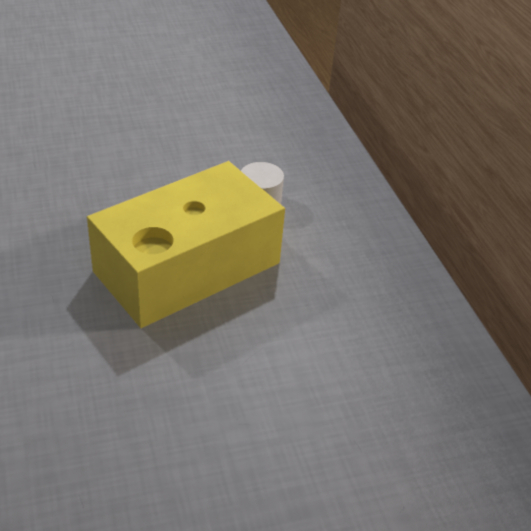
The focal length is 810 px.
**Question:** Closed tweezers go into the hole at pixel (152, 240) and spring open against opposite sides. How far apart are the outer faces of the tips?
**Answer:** ~3 centimetres.

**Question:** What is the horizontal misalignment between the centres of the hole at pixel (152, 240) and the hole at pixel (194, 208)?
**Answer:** ~5 centimetres.

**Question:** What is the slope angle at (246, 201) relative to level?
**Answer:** ~0°.

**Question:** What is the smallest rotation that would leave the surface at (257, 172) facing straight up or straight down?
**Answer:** ~0°.

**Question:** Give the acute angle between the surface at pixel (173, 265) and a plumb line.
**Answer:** ~0°.

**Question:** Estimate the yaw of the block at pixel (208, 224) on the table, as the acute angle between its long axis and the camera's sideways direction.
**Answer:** ~37°.

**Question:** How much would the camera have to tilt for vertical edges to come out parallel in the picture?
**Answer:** ~42°.

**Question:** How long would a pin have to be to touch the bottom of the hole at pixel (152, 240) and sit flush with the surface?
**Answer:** ~1 centimetre.

